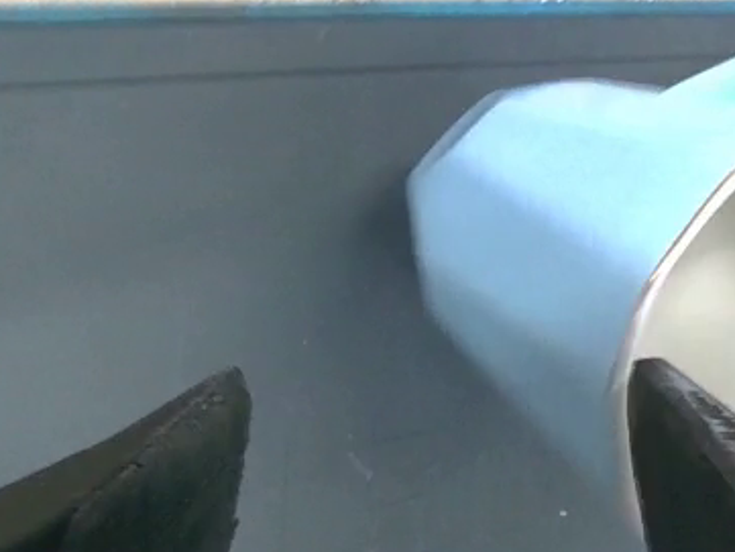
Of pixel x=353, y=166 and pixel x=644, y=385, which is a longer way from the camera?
pixel x=353, y=166
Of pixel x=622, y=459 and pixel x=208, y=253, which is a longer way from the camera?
pixel x=208, y=253
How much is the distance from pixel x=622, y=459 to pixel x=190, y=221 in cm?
14.8 centimetres
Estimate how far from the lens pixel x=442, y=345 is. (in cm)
27.5 centimetres
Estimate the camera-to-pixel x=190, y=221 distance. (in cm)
24.9 centimetres
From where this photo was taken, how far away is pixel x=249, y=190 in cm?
25.3 centimetres
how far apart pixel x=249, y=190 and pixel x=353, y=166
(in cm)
3.1 centimetres
